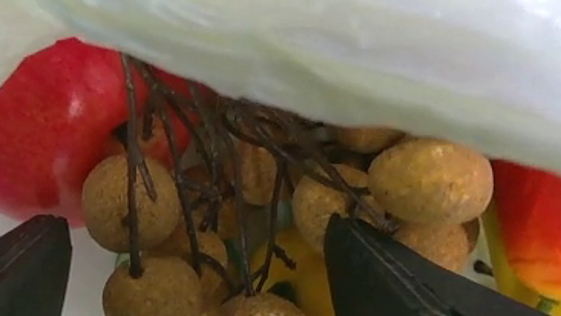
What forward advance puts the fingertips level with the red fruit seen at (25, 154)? 1.1 centimeters.
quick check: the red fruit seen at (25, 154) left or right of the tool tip Left.
